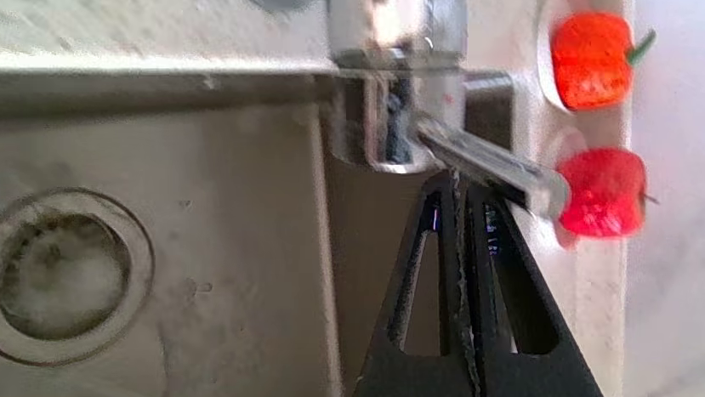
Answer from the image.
true distance point (493, 120) to point (239, 158): 210 mm
Distance (point (673, 300), point (258, 364)): 379 mm
true distance point (224, 132) to point (177, 48): 273 mm
point (177, 48) distance to camera: 184 mm
depth at point (673, 300): 479 mm
distance from camera to point (224, 132): 453 mm
camera-to-point (493, 120) distance: 436 mm
